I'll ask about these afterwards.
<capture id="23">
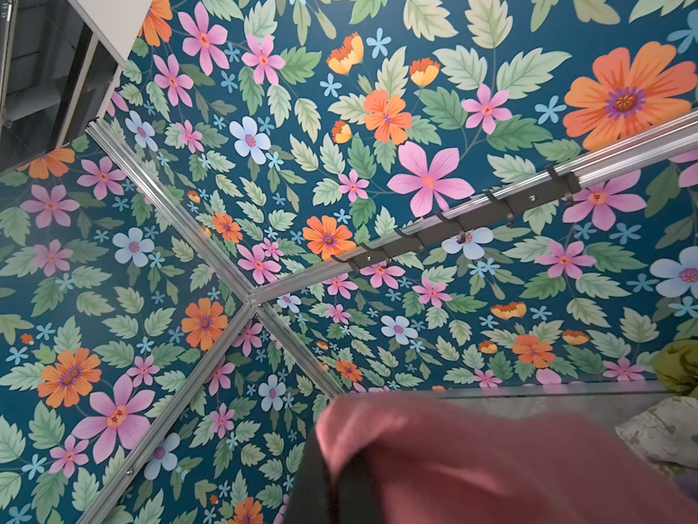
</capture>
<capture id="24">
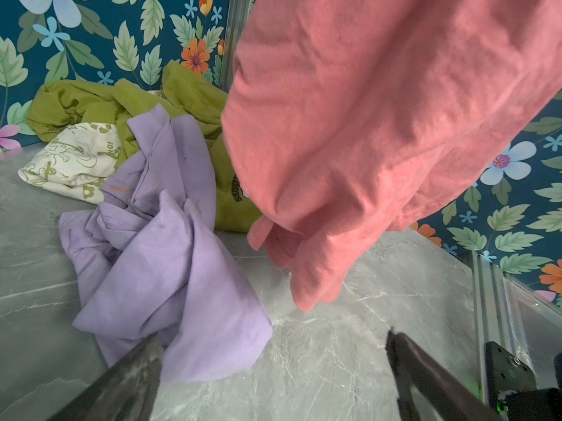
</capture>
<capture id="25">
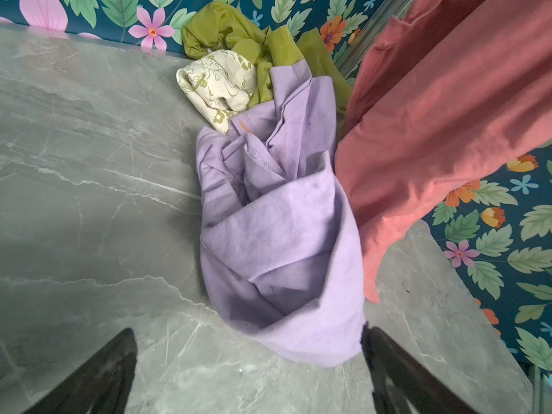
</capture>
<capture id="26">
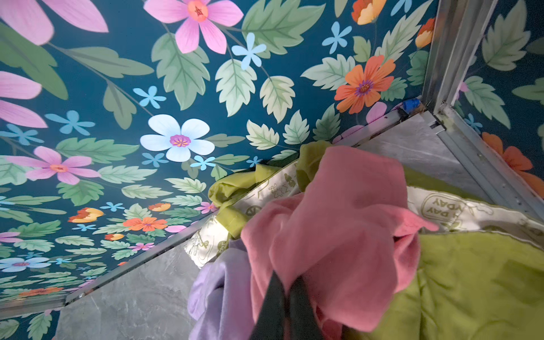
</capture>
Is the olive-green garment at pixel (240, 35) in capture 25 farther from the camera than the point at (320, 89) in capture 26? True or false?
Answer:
True.
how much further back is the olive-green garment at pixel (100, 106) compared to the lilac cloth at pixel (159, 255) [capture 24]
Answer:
About 0.149 m.
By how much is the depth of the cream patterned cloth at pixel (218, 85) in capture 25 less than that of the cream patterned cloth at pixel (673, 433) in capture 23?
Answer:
0.241 m.
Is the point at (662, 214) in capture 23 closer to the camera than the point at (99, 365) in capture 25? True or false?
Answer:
False.
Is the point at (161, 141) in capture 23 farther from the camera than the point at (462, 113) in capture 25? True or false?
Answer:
True.
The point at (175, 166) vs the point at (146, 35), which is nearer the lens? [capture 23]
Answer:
The point at (146, 35).
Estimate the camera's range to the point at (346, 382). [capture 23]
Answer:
About 1.088 m.
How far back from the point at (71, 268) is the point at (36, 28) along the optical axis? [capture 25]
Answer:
About 0.076 m.
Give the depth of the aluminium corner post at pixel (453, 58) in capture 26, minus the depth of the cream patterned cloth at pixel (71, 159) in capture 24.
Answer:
-0.056 m.
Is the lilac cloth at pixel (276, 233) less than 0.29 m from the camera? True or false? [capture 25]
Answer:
True.
